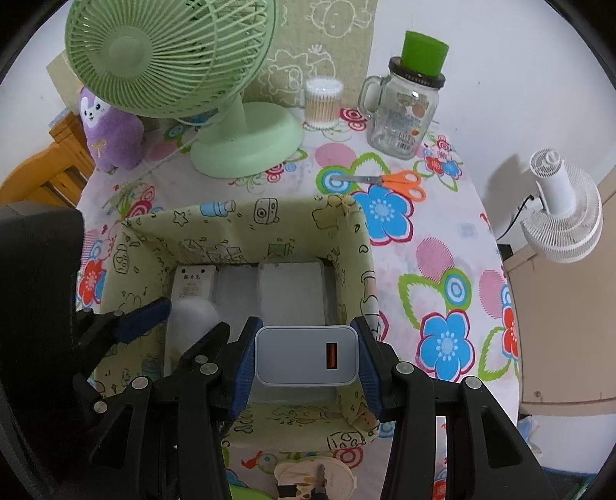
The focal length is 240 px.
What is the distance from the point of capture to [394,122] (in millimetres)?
254

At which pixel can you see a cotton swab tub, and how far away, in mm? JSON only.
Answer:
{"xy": [323, 101], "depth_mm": 286}

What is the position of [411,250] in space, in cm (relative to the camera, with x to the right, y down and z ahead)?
(12.1, -1.5, 25.4)

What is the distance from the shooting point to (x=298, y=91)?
1.103 feet

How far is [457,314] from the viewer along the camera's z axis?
225mm

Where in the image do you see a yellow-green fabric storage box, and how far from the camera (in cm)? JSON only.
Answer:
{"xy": [246, 219], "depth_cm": 16.4}

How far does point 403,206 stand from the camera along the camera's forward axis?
27.8 centimetres

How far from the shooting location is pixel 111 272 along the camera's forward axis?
14.1 centimetres

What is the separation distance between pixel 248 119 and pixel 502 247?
1.448m

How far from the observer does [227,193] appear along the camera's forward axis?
284 millimetres

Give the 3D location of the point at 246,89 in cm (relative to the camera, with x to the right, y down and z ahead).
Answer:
(-10.4, -30.6, 32.4)

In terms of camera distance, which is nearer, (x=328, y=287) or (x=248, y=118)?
(x=328, y=287)

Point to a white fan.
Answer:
[562, 207]

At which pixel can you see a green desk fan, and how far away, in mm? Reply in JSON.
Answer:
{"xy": [246, 142], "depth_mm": 293}

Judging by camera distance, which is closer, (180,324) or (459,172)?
(180,324)

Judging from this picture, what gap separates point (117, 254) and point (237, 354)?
5.79 inches

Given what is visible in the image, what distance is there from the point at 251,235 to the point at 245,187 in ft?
0.444

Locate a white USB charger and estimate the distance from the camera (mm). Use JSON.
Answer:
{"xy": [306, 355], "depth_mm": 101}

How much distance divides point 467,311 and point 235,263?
0.268m

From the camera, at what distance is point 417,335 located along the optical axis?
0.219 meters

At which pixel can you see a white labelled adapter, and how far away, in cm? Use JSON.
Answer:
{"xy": [193, 284], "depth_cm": 20.8}

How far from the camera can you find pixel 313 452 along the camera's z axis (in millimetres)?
175

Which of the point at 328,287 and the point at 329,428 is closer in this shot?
the point at 329,428
